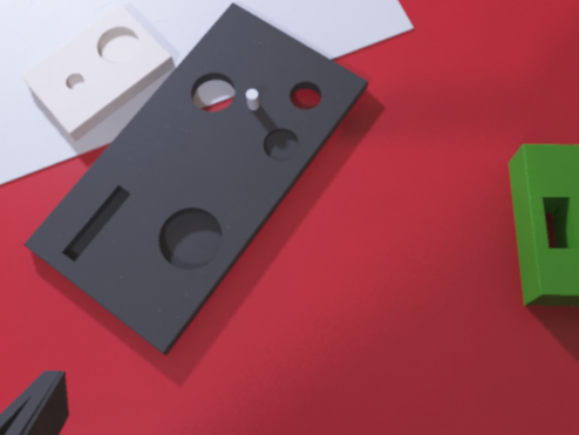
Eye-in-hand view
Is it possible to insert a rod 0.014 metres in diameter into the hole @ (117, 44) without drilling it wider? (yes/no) Yes
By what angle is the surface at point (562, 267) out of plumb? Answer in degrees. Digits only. 90
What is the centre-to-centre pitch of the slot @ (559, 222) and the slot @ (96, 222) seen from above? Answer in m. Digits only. 0.223
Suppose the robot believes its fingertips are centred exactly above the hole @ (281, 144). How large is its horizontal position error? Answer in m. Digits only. 0.135
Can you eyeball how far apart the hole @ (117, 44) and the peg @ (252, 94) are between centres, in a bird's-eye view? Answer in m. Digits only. 0.086
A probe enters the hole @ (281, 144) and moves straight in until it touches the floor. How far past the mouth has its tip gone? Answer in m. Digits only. 0.004
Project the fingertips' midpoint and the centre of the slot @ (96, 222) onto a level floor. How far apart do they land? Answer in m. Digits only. 0.143
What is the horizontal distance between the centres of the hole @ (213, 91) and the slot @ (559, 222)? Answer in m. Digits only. 0.185
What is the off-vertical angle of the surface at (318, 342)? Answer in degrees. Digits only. 90
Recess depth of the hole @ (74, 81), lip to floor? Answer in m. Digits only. 0.003
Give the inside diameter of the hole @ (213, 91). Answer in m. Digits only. 0.024
